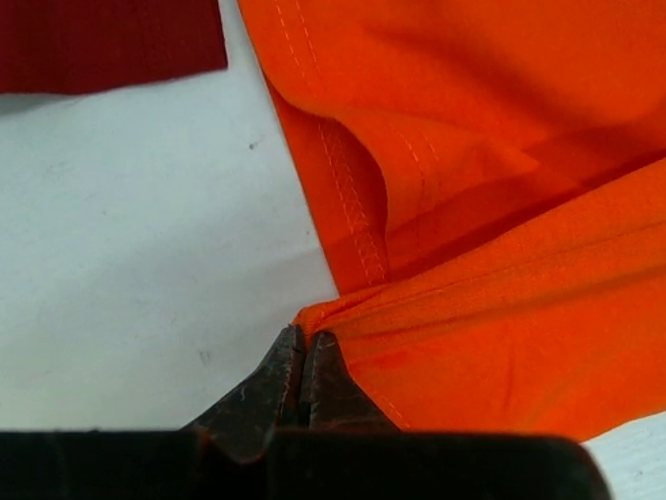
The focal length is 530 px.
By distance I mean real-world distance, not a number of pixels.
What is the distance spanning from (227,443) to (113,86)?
0.462 ft

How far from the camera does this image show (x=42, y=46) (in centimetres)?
16.7

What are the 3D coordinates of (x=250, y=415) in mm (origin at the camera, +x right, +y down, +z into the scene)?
(-14, 27, 86)

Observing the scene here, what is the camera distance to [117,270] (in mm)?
185

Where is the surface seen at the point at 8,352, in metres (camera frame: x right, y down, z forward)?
(-0.120, 0.038, 0.192)

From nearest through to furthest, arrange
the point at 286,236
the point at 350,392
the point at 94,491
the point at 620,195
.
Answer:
the point at 94,491, the point at 350,392, the point at 620,195, the point at 286,236

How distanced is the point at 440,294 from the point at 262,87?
0.086 metres

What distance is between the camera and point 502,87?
0.545ft

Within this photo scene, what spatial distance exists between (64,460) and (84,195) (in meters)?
0.166

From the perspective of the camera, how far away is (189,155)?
0.581 feet

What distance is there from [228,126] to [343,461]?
156 millimetres

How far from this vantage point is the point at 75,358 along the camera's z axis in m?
0.191

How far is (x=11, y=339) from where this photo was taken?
0.191 meters

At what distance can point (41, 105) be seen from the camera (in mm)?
177

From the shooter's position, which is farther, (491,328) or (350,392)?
(491,328)

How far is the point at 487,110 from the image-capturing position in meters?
0.169

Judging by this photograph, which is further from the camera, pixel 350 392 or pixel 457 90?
pixel 457 90

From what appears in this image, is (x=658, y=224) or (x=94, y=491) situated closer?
(x=94, y=491)

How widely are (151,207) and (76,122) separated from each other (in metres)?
0.036

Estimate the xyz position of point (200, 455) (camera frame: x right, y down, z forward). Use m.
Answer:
(-0.010, 0.016, 0.040)

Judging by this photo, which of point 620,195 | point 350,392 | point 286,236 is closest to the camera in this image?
point 350,392

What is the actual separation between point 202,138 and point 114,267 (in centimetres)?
5.5

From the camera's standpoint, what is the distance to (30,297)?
188 millimetres
